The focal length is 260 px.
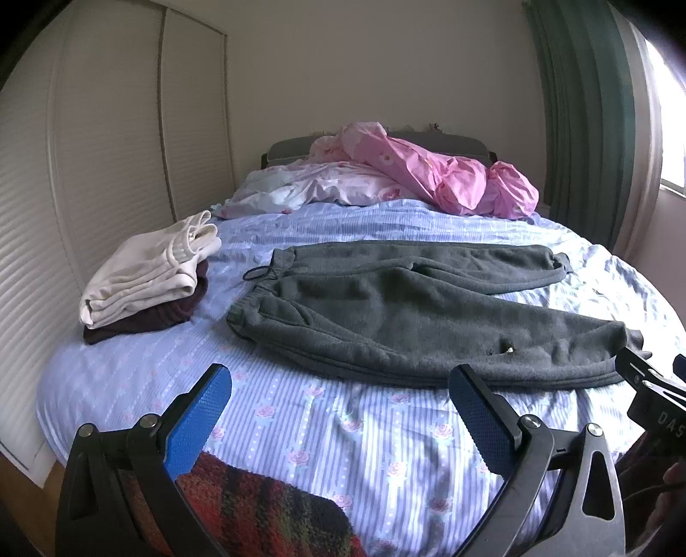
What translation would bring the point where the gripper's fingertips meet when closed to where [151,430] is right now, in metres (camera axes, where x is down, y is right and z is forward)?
(0.010, -0.060, -0.070)

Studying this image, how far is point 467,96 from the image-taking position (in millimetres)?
1574

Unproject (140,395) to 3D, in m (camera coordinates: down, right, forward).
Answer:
(0.153, -0.296, 0.290)

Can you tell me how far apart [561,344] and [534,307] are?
8.2 centimetres

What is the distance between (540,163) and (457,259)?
2.243 metres

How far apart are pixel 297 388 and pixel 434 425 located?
170mm

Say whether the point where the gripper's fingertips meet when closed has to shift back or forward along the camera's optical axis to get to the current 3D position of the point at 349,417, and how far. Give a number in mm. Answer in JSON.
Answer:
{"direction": "forward", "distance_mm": 144}

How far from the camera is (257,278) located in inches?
21.49

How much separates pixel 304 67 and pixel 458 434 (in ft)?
8.491

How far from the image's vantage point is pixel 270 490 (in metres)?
0.126

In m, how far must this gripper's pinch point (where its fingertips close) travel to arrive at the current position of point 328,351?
0.187

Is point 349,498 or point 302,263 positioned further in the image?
point 302,263

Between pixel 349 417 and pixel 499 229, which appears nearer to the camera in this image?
pixel 349 417

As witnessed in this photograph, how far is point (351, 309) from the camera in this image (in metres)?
0.408

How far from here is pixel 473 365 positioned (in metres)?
0.286

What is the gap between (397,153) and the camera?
2.733 ft

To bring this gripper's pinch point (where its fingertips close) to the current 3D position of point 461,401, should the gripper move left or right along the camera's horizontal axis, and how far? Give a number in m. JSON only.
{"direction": "right", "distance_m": 0.053}

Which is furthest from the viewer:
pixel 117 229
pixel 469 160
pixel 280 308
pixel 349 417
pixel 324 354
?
pixel 117 229

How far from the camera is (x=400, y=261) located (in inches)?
17.22

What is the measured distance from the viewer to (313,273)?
0.458 meters

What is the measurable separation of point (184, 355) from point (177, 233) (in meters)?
0.216

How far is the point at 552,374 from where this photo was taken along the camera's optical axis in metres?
0.251

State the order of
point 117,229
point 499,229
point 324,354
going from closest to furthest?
point 324,354
point 499,229
point 117,229

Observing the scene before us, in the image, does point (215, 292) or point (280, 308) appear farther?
point (215, 292)

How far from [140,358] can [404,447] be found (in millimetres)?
431

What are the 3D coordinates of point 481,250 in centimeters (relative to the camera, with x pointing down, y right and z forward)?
(-10.3, 34.1, 56.4)

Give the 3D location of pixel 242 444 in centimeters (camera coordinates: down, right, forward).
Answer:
(16.9, -10.8, 24.5)
